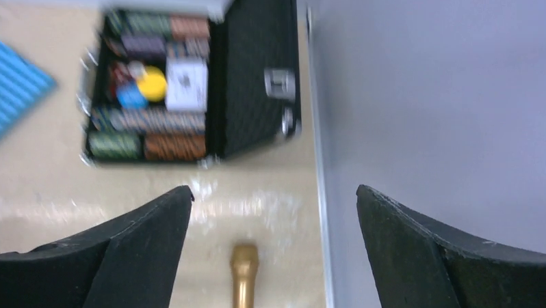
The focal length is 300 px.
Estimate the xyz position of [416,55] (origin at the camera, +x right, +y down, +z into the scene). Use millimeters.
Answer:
(161, -111, 331)

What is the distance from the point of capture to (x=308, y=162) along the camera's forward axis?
576mm

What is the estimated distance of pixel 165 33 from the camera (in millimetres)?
544

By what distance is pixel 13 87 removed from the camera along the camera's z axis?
0.499 m

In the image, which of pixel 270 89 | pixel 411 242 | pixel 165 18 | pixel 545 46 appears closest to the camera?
pixel 411 242

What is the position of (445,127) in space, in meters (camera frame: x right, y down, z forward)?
(0.169, -0.026, 0.288)

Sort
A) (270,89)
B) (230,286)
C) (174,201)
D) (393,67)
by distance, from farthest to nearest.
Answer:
(230,286), (393,67), (270,89), (174,201)

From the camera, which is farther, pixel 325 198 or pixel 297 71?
pixel 325 198

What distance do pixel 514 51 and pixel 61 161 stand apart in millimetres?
616

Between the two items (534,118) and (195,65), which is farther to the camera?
(195,65)

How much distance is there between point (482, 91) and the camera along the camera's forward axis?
0.248 metres

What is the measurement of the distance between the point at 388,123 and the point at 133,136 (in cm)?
39.5

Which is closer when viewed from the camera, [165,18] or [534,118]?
[534,118]

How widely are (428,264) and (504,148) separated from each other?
0.206 m

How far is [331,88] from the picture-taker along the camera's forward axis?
564 millimetres

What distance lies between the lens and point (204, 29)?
554 millimetres

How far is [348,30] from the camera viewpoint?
49.7cm

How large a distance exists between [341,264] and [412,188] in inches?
9.90

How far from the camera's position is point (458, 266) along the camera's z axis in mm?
67

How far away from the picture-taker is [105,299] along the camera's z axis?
0.074 metres

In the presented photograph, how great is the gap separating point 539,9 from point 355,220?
350 millimetres

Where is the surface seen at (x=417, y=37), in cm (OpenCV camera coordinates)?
(16.1, -12.9, 32.7)

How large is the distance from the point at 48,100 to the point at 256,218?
1.385 feet
